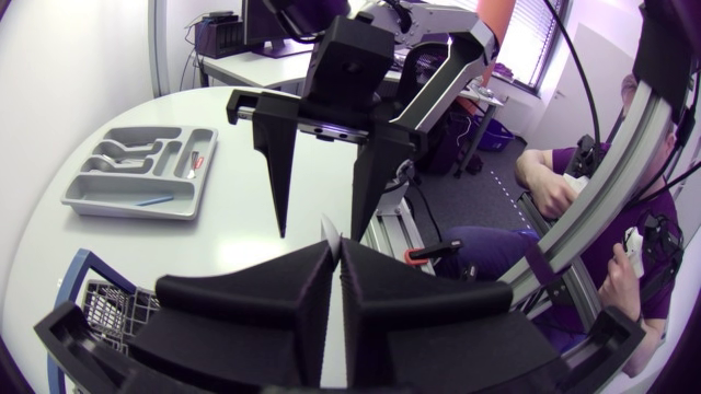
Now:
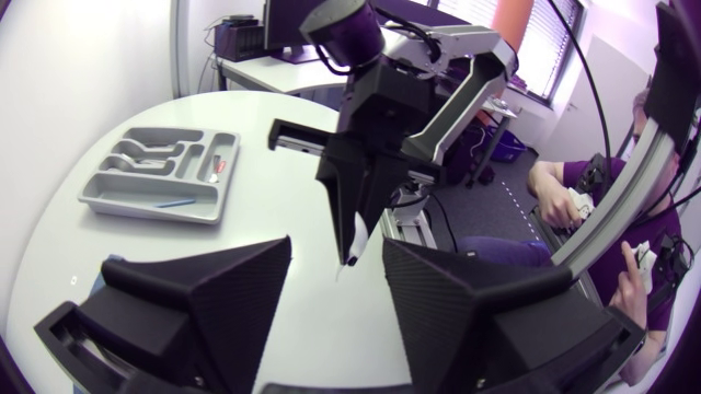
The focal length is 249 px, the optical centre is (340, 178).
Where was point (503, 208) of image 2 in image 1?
[492, 197]
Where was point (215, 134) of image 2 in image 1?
[192, 130]
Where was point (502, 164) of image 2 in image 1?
[490, 153]
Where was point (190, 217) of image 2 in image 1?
[167, 213]
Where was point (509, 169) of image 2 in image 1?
[498, 158]
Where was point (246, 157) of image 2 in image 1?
[224, 152]
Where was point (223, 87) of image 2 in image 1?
[206, 85]
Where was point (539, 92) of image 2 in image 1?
[526, 81]
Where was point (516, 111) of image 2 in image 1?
[502, 99]
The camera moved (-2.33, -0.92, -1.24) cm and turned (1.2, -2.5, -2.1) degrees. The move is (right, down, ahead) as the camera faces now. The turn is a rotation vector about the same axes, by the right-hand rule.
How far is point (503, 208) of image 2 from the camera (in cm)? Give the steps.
In image 1: (492, 197)
Lens distortion: too large to triangulate
Depth ≈ 176.2 cm
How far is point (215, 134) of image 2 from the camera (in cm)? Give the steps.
In image 1: (192, 130)
Lens distortion: too large to triangulate
Depth ≈ 56.1 cm
